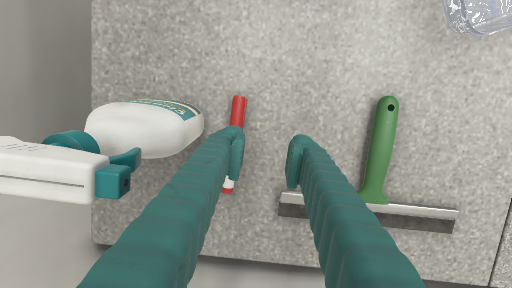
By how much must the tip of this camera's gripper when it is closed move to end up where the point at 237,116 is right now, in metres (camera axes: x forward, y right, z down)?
(0.105, -0.033, -0.047)

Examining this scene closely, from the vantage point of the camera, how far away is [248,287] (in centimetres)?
42.5

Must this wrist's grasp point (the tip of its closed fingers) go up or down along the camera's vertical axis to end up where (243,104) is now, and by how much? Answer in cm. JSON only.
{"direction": "up", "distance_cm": 6.3}

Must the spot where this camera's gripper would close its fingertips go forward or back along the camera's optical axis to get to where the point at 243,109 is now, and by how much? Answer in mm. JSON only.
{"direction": "forward", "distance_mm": 108}

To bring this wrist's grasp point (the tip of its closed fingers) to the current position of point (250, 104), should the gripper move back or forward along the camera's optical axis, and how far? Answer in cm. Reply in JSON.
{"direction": "forward", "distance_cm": 12.0}

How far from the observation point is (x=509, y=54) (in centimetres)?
40.0

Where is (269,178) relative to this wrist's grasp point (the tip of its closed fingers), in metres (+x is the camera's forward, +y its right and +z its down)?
(0.139, 0.010, 0.038)

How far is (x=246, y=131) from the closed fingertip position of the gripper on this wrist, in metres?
0.13

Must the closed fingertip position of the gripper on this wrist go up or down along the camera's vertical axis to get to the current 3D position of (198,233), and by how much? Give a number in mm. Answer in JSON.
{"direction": "down", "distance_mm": 26}

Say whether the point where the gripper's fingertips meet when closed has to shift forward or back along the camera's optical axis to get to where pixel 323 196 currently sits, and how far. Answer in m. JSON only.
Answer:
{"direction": "back", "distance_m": 0.135}

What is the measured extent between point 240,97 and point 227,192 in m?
0.13

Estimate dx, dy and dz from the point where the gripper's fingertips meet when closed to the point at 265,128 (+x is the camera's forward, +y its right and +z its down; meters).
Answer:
(0.125, 0.004, -0.033)

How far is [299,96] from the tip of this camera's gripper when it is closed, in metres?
0.15

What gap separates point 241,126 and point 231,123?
0.01 m

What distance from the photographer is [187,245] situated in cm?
10.6

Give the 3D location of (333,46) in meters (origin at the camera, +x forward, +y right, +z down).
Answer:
(0.405, 0.101, -0.127)

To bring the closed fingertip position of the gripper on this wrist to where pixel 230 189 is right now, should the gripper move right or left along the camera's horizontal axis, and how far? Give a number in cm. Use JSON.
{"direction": "left", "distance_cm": 4.4}

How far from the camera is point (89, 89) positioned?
1042 mm

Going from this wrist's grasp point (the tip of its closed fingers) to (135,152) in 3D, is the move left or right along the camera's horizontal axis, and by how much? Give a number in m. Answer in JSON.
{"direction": "left", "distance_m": 0.093}
